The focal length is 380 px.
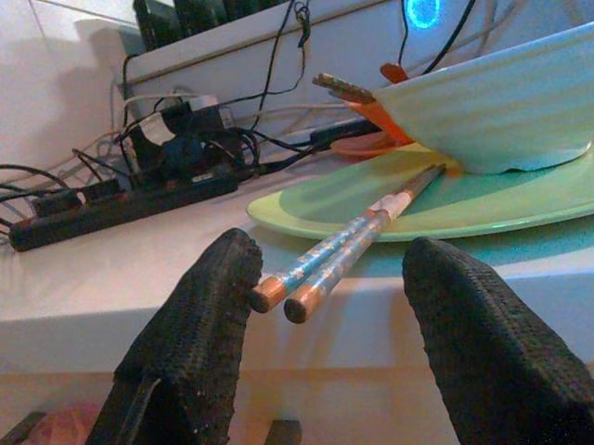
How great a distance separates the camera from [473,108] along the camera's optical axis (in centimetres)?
17.9

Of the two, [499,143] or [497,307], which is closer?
[497,307]

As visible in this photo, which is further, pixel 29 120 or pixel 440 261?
pixel 29 120

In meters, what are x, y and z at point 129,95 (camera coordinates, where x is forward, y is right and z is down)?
(0.742, -0.344, -0.256)

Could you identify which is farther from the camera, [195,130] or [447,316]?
[195,130]

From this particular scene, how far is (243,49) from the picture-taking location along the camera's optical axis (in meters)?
0.640

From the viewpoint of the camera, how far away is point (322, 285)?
0.320 feet

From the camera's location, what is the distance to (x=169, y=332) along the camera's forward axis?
6.5 centimetres

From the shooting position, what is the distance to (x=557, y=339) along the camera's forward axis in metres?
0.061

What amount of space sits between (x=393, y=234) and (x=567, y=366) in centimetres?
9.6

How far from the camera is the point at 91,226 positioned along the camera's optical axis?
0.446m

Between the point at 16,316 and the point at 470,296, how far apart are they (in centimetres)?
25.2

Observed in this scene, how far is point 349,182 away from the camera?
287 millimetres

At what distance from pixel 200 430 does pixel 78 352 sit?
0.596ft

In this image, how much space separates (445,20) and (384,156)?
0.335 meters

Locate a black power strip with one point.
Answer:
(110, 209)

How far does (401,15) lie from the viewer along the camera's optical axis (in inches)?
21.67

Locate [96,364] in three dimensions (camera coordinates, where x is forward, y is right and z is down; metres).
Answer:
(0.201, -0.111, 0.077)
